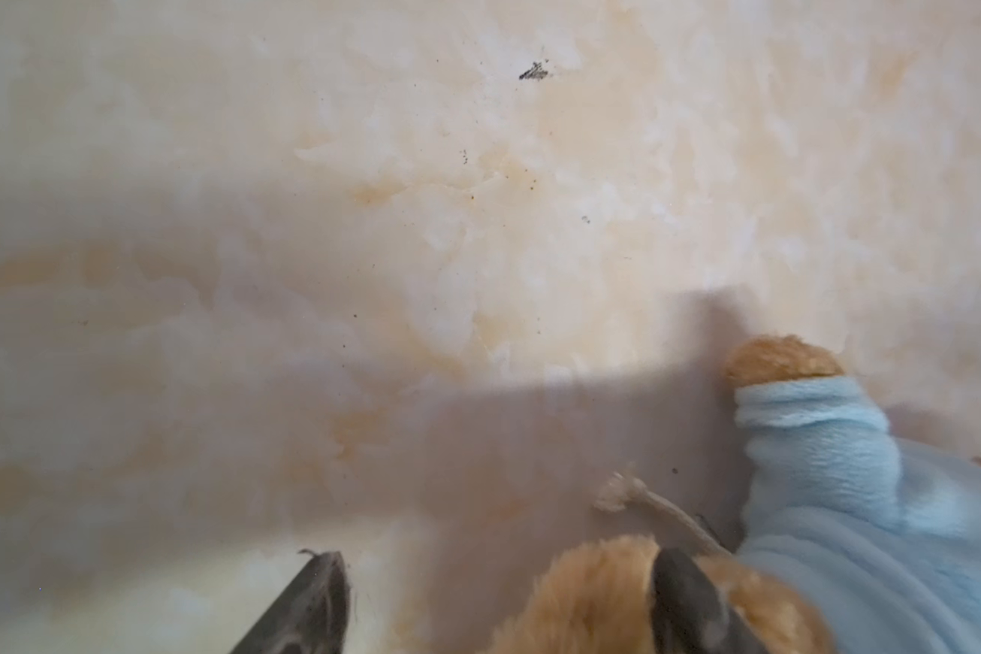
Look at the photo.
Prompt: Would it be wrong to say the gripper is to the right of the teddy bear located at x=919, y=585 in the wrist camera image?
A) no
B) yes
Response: B

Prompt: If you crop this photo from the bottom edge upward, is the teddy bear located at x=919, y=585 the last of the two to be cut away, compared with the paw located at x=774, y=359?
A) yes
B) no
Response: B

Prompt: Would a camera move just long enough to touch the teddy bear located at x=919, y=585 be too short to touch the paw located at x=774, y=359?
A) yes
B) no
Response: A

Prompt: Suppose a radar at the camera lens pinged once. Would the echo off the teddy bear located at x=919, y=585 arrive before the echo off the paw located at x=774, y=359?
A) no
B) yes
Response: B

